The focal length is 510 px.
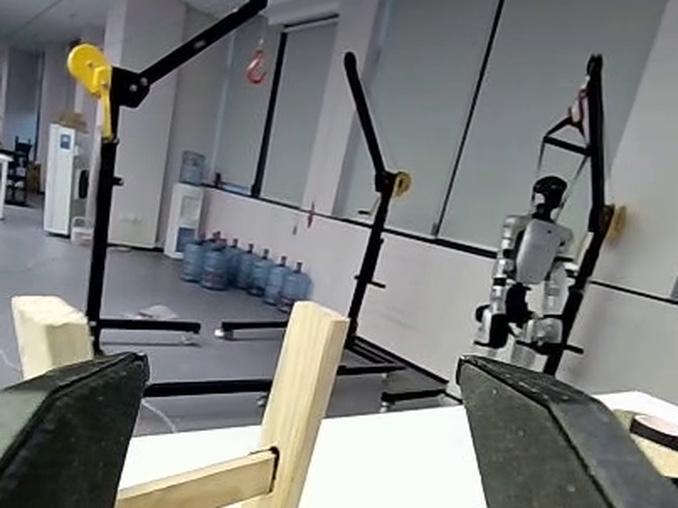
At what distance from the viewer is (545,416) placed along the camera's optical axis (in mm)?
69

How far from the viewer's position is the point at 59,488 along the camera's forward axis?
0.063 meters

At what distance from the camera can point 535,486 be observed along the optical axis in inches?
2.72

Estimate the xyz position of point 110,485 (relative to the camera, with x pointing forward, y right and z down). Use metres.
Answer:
(0.080, -0.038, 0.039)

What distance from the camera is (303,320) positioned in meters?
0.298

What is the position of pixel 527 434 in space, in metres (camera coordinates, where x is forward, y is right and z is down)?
(0.073, 0.027, 0.026)

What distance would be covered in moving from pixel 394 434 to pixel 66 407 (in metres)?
0.679

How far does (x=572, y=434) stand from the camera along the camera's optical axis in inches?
2.55

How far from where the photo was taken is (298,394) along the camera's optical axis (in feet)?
0.949

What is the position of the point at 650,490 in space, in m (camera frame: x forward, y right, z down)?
(0.057, 0.036, 0.027)

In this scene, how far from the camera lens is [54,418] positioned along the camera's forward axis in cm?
6.4

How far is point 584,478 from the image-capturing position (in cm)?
5.9

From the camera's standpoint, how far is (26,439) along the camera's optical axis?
0.059 meters
